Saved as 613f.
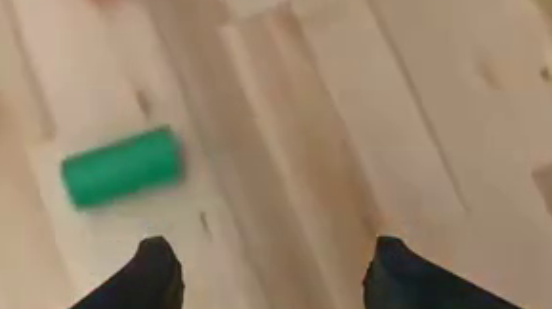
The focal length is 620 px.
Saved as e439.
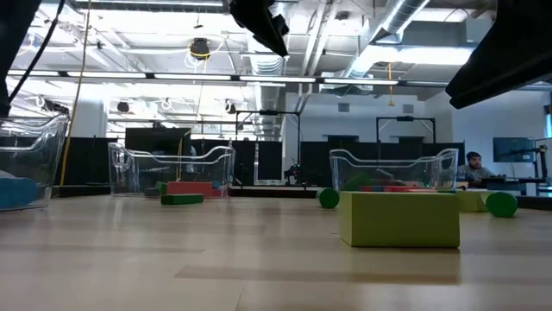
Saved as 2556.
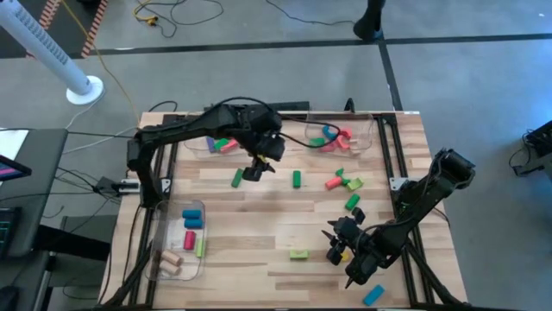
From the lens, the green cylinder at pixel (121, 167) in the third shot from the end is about 32.4 centimeters away.
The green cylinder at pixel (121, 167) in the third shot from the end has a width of 2.9 centimeters.
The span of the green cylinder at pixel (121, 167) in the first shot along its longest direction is 6.4 centimeters.
